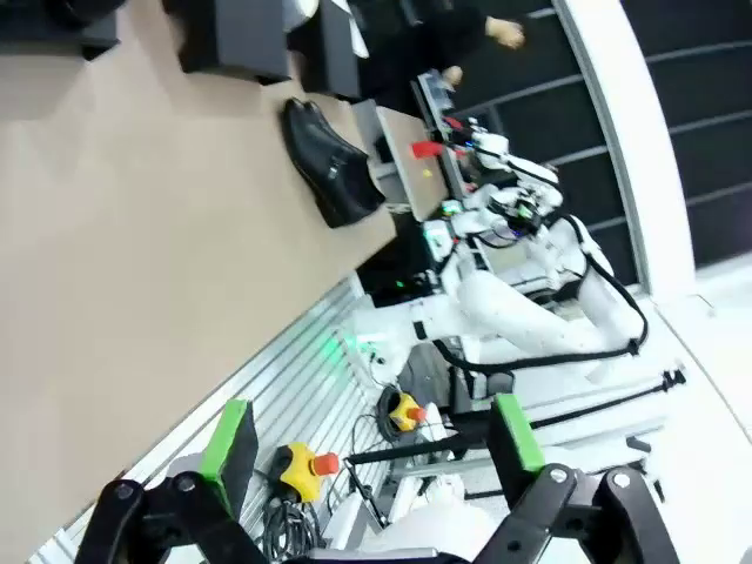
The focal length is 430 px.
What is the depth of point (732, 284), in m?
3.106
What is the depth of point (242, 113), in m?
0.627
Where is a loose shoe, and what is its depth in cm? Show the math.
Position in the image: (331, 162)
Edge pixels: (295, 97), (363, 219)
Span in pixels = √((363 − 295)² + (219 − 97)²) = 140 px
Physical span ≈ 26.6 cm
Distance = focal length × physical span ÷ span in pixels = 430 × 26.6 ÷ 140 = 81.7 cm
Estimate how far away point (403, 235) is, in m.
2.116
